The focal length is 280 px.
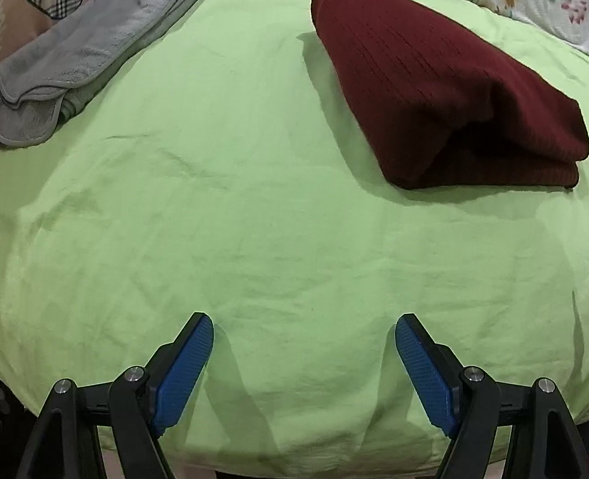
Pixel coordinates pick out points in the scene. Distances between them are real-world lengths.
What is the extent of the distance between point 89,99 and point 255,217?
0.268 metres

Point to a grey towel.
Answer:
(97, 46)

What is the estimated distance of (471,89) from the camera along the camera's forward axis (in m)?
0.100

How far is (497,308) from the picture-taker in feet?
0.373

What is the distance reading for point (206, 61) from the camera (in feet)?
0.754

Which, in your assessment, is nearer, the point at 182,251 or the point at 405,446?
the point at 405,446

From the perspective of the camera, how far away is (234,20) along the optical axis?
0.945 ft

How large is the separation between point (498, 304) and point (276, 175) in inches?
5.52

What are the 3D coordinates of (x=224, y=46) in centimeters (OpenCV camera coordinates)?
(-7.9, -21.1, 24.7)

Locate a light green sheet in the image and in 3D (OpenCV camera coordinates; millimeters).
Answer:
(242, 231), at (-25, -4, 135)

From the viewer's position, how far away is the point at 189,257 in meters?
0.129

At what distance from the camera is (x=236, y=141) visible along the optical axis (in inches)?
6.56

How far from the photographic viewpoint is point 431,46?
0.377ft

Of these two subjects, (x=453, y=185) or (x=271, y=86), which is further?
(x=271, y=86)

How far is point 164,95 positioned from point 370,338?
24.2 cm

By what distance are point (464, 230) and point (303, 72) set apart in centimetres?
17.9

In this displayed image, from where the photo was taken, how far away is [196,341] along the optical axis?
0.096 m

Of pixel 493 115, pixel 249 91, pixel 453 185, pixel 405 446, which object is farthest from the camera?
pixel 249 91

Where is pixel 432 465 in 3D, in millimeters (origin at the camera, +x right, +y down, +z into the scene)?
(62, 104, 85)
